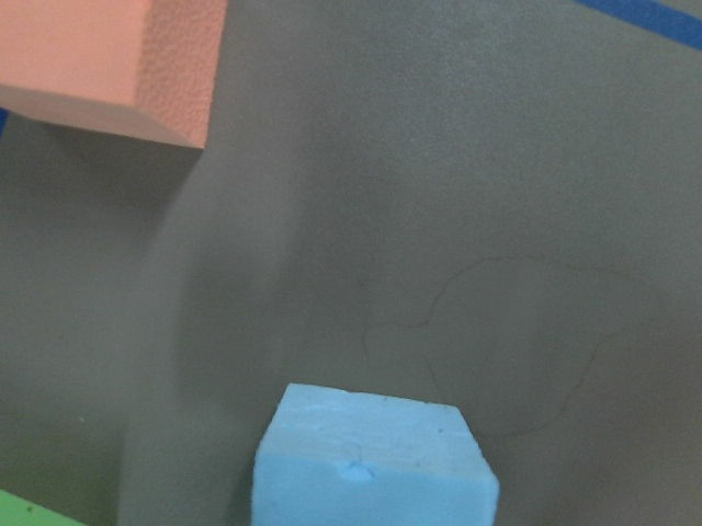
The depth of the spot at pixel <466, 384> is 19 centimetres.
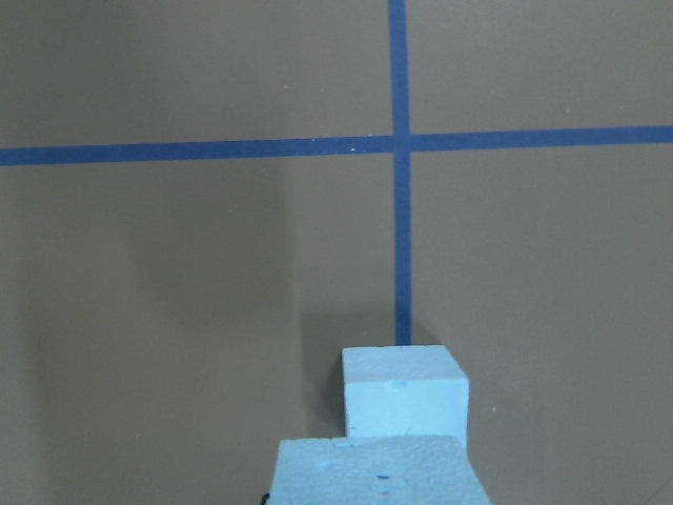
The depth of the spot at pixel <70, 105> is 28 centimetres.
